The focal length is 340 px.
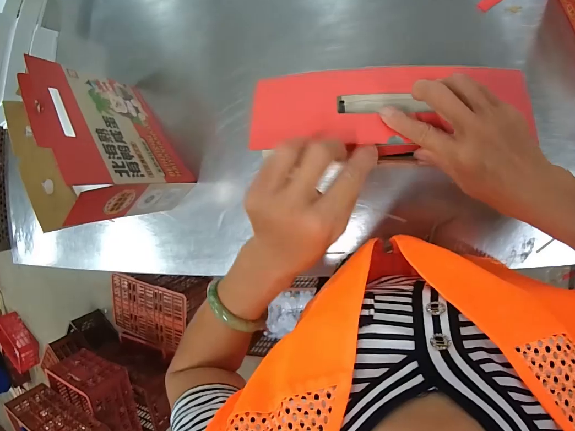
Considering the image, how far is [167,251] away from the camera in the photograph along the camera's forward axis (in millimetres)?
641

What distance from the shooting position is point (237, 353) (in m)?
0.340

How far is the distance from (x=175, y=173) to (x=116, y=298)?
3.574ft

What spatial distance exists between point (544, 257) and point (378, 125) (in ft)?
1.308

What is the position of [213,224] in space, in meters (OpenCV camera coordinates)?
(-0.136, 0.015, 0.610)

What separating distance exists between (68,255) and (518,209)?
903 mm

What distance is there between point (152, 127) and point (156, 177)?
14.9cm

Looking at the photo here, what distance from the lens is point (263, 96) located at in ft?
1.100

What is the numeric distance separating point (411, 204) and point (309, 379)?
0.385 metres

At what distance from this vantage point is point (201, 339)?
336 mm

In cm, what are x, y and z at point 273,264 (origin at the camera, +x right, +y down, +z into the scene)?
(-1.2, 4.2, 28.7)

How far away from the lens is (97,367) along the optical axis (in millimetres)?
1087

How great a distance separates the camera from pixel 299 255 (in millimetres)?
277

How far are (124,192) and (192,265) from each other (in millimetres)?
232

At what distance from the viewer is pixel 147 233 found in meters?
0.655

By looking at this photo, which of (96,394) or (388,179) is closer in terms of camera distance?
(388,179)

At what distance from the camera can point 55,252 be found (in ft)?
2.453

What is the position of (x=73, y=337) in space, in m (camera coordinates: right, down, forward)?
(-1.130, 0.612, 1.416)

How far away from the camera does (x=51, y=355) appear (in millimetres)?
1274
